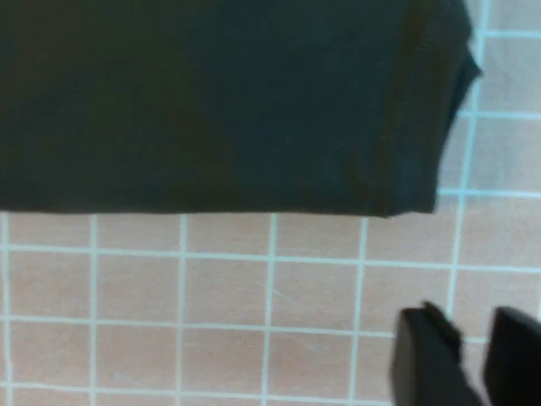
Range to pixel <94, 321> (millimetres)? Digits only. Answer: 273
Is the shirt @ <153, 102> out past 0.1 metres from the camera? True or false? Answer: true
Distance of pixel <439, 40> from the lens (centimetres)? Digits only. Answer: 24.1
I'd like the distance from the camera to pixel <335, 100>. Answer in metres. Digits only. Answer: 0.249
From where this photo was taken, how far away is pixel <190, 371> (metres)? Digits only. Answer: 0.275
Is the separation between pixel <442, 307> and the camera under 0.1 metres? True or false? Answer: false
